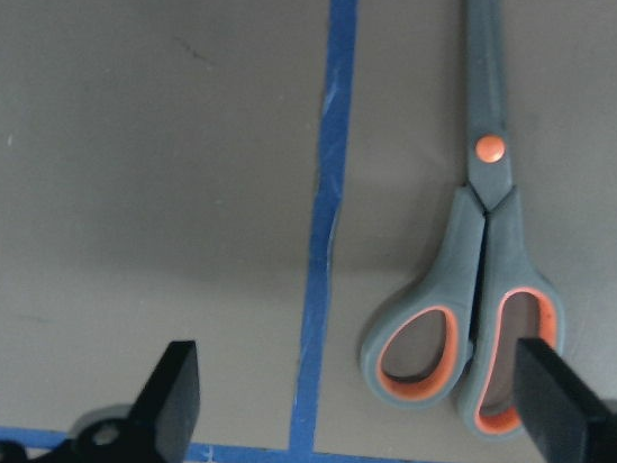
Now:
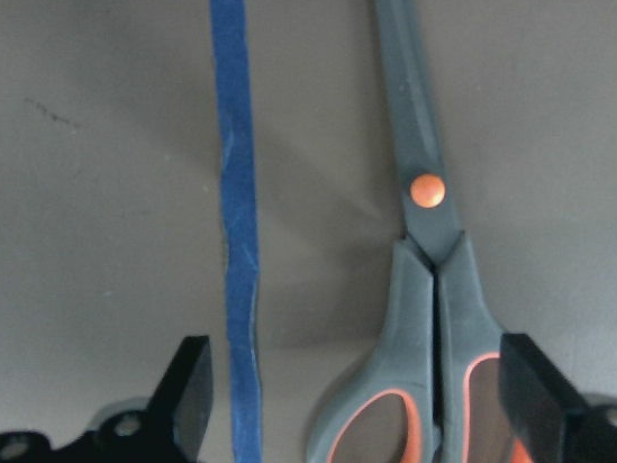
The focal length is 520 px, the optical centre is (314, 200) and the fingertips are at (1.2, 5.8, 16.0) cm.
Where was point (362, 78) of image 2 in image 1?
[448, 50]
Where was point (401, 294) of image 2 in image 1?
[456, 231]
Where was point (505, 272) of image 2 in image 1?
[544, 224]
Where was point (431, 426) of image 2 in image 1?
[466, 340]
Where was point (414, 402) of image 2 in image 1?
[455, 319]
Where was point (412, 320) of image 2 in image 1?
[462, 252]
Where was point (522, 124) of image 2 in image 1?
[574, 102]
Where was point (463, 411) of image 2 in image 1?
[495, 331]
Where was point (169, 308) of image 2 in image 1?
[265, 221]
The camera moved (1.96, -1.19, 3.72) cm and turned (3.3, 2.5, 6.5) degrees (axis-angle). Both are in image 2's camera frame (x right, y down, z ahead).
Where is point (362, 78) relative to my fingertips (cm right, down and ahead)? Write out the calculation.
In image 1: (448, 50)
Lens distortion: small
Without the rotation = (448, 50) rotated by (-3.3, -2.5, -6.5) degrees = (407, 71)
Shift in x = 407 − 362 = 45 px
Pixels from centre = 407 − 314 = 93 px
Depth = (focal length × move right − pixels from centre × move ahead) ÷ shift = (520 × 1.96 − 93 × 3.72) ÷ 45 = (1019.2 − 345.96) ÷ 45 = 673.24 ÷ 45 = 15.0 cm
Right of the camera = (x − centre x) × depth ÷ focal length = (362 − 314) × 15.0 ÷ 520 = 1.4 cm
Down from the camera = (y − centre y) × depth ÷ focal length = (78 − 200) × 15.0 ÷ 520 = -3.5 cm
From the fingertips = (right, down, depth) − fingertips = (1.4, -3.5, 15.0) − (1.2, 5.8, 16.0) = (0.2, -9.3, -1.0) cm
Between the fingers? no
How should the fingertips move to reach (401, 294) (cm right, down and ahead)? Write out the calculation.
In image 1: (456, 231)
Lens distortion: small
Without the rotation = (456, 231) rotated by (-3.3, -2.5, -6.5) degrees = (437, 246)
Shift in y = 246 − 294 = -48 px
Pixels from centre = 246 − 200 = 46 px
Depth = (focal length × move down − pixels from centre × move ahead) ÷ shift = (520 × (-1.19) − 46 × 3.72) ÷ (-48) = (-618.8 − 171.12) ÷ (-48) = -789.92 ÷ (-48) = 16.5 cm
Right of the camera = (x − centre x) × depth ÷ focal length = (401 − 314) × 16.5 ÷ 520 = 2.8 cm
Down from the camera = (y − centre y) × depth ÷ focal length = (294 − 200) × 16.5 ÷ 520 = 3.0 cm
From the fingertips = (right, down, depth) − fingertips = (2.8, 3.0, 16.5) − (1.2, 5.8, 16.0) = (1.6, -2.8, 0.5) cm
Between the fingers? no
